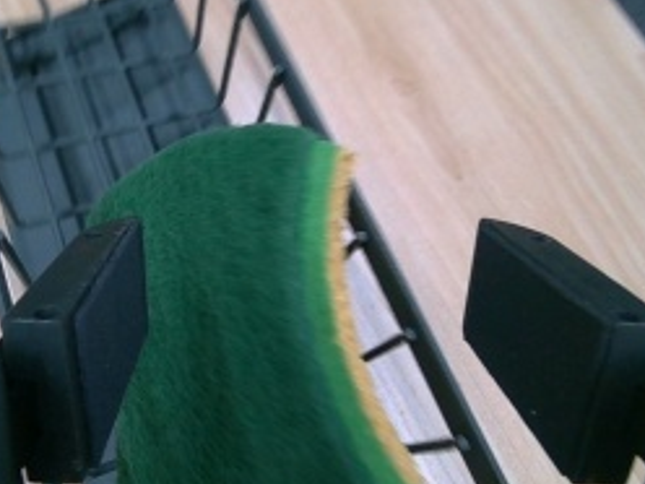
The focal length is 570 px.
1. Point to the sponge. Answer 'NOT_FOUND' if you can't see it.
(245, 318)
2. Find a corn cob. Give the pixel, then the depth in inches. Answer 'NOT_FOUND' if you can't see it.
NOT_FOUND
